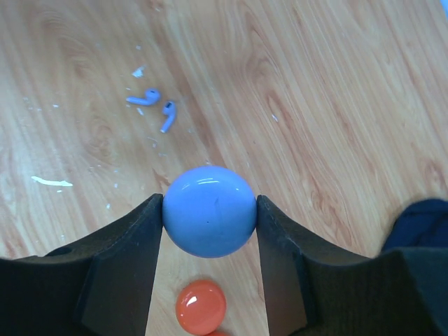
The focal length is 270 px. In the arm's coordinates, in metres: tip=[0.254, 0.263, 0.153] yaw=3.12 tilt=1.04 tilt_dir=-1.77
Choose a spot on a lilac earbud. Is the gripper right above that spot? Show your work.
Lilac earbud: at (170, 111)
Going straight down, the gripper lands at: (210, 202)
Gap right in the image ≈ -0.011 m
Gap up in the image ≈ 0.095 m
Image right, in the arm's axes = (cos(yaw), sin(yaw)) = (cos(3.12), sin(3.12)) = (-1.000, 0.022)
Image up, in the arm's axes = (-sin(yaw), cos(yaw)) = (-0.022, -1.000)
Move = gap right * image right + gap up * image up = -0.011 * (-1.000, 0.022) + 0.095 * (-0.022, -1.000) = (0.009, -0.095) m
New position = tip + move = (0.254, 0.263) + (0.009, -0.095) = (0.263, 0.168) m
Distance to move = sqrt(0.009^2 + (-0.095)^2) = 0.095 m
Lined up (within 0.02 m)? 0.095 >= 0.02, so no
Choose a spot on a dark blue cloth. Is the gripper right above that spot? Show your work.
Dark blue cloth: at (421, 225)
Going straight down, the gripper lands at: (210, 202)
Gap right in the image ≈ 0.293 m
Gap up in the image ≈ -0.025 m
Image right, in the arm's axes = (cos(yaw), sin(yaw)) = (cos(3.12), sin(3.12)) = (-1.000, 0.022)
Image up, in the arm's axes = (-sin(yaw), cos(yaw)) = (-0.022, -1.000)
Move = gap right * image right + gap up * image up = 0.293 * (-1.000, 0.022) + (-0.025) * (-0.022, -1.000) = (-0.292, 0.031) m
New position = tip + move = (0.254, 0.263) + (-0.292, 0.031) = (-0.038, 0.294) m
Distance to move = sqrt((-0.292)^2 + 0.031^2) = 0.294 m
Lined up (within 0.02 m)? 0.294 >= 0.02, so no
